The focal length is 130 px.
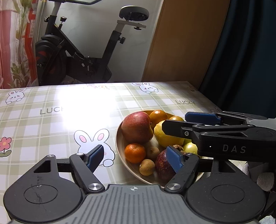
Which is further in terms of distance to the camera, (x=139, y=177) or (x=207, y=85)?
(x=207, y=85)

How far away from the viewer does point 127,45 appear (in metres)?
1.17

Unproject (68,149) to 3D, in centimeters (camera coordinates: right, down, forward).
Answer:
(-13.0, 7.0, 21.9)

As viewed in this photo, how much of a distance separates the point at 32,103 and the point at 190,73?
692 mm

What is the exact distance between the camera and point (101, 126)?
28.7 centimetres

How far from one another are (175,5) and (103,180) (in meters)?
0.68

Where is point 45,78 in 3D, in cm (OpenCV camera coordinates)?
(-84.9, -31.3, 99.3)

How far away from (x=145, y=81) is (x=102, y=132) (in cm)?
48.0

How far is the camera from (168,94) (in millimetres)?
483

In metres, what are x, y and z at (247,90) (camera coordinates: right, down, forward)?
(0.457, -0.091, 0.413)

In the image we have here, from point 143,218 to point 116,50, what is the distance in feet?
4.38

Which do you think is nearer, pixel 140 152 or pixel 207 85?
pixel 140 152

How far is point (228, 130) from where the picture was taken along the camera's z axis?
4.02 inches

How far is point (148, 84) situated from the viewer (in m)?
0.52

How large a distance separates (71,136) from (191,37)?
63.2cm

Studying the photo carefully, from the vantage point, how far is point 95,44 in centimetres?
112.8

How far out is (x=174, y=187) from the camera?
60 mm

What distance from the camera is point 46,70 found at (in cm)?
93.8

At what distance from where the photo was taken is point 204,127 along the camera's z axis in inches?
4.73

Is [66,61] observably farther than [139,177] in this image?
Yes

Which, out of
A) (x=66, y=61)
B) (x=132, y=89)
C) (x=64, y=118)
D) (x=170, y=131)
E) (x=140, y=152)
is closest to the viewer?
(x=170, y=131)

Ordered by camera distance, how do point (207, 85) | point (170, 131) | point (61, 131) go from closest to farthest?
point (170, 131) < point (61, 131) < point (207, 85)

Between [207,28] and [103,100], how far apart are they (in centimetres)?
58.0
